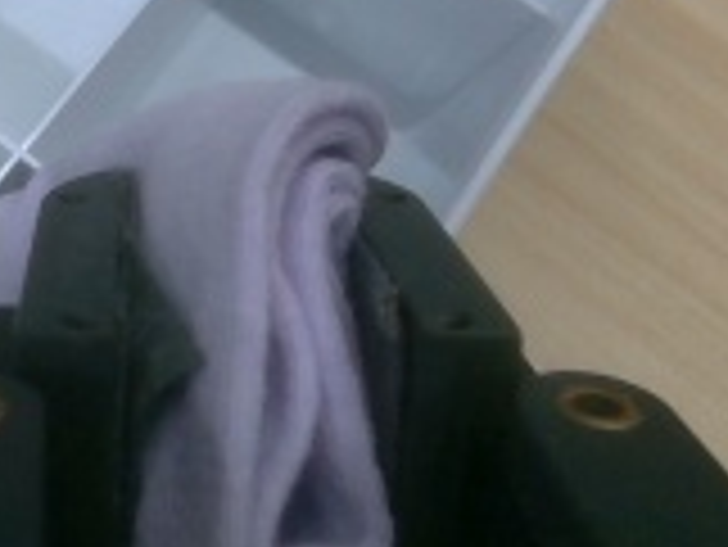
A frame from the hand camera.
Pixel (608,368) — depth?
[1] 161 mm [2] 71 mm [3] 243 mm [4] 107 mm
3
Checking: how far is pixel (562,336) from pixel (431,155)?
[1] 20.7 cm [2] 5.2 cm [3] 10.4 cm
2
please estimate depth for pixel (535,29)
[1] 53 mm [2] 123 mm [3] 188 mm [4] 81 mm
3
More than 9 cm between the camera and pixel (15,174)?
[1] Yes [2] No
1
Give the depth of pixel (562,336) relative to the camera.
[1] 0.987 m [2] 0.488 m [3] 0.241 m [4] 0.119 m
3
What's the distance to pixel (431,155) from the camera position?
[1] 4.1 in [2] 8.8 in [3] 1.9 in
2
